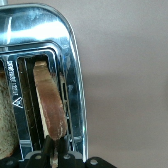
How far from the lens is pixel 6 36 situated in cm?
16.3

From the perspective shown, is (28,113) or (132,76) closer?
(28,113)

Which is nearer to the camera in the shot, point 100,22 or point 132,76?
point 100,22

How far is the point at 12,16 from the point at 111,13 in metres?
0.233

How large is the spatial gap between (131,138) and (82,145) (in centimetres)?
24.3

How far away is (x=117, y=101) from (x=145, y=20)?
185 mm

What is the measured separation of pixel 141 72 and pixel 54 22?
0.863 feet

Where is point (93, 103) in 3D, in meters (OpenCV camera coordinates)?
(0.021, 0.047, 0.384)

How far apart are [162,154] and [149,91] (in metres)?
0.172

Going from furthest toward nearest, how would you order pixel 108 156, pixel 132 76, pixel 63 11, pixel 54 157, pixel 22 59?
pixel 108 156, pixel 132 76, pixel 63 11, pixel 22 59, pixel 54 157

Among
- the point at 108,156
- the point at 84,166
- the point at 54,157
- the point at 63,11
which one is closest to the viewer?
the point at 84,166

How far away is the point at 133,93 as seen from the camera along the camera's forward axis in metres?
0.383

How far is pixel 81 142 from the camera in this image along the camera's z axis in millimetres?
205

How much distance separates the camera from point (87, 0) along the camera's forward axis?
0.330 m

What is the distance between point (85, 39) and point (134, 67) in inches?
4.87

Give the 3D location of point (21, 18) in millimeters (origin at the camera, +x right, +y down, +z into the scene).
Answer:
(-65, -68, 161)

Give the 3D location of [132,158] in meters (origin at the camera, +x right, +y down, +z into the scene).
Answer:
(0.124, 0.190, 0.424)

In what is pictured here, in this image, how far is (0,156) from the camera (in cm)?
18.0

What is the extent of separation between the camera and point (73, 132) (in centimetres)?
19.8

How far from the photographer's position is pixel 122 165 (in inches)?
16.86

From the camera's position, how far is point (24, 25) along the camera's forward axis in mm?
162

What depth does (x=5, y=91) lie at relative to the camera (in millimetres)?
195
